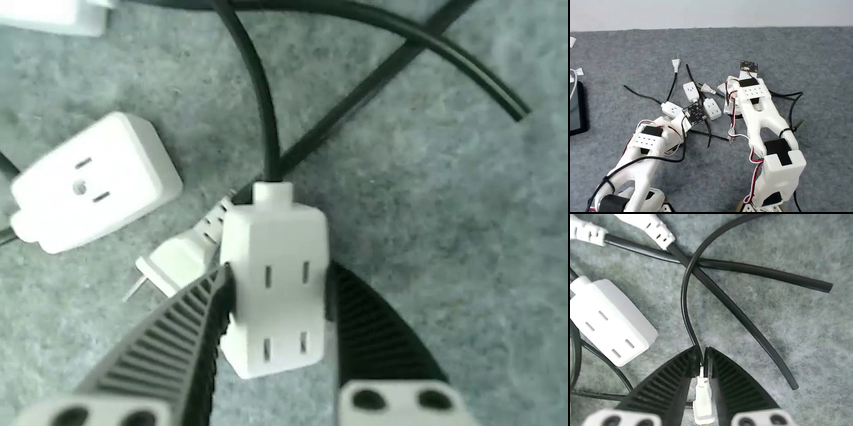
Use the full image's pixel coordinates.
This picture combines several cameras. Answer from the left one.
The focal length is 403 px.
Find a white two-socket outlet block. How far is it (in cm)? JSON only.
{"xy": [271, 311], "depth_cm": 10.7}
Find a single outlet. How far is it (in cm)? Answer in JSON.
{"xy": [89, 191], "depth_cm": 12.1}
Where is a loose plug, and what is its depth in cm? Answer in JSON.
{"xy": [177, 259], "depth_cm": 12.6}
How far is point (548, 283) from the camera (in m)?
0.111
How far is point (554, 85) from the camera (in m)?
0.104
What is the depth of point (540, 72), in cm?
10.4
